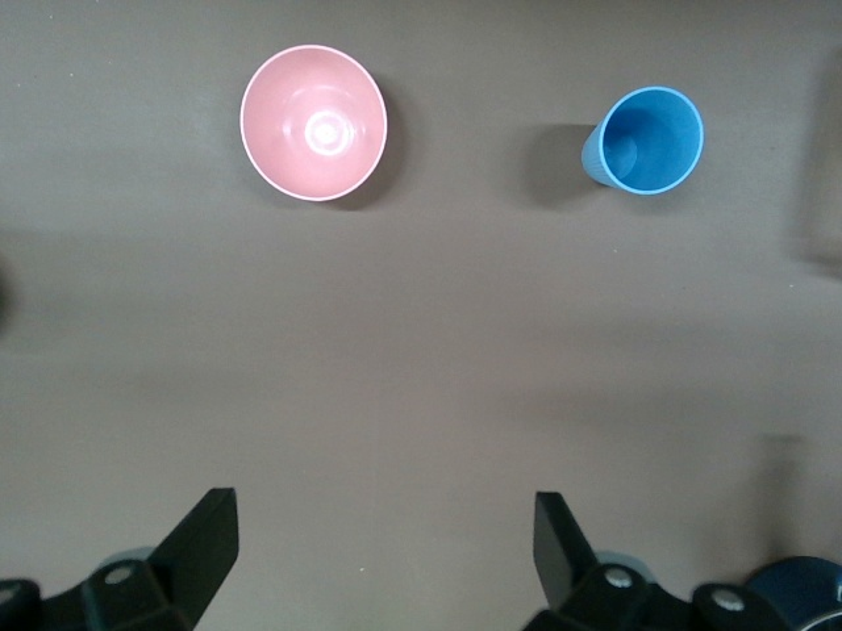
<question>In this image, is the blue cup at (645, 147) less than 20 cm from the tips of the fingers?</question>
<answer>no</answer>
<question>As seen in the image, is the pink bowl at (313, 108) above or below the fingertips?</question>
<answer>above</answer>
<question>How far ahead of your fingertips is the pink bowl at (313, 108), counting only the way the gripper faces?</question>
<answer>36.1 cm</answer>
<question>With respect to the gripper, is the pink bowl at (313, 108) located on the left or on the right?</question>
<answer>left</answer>
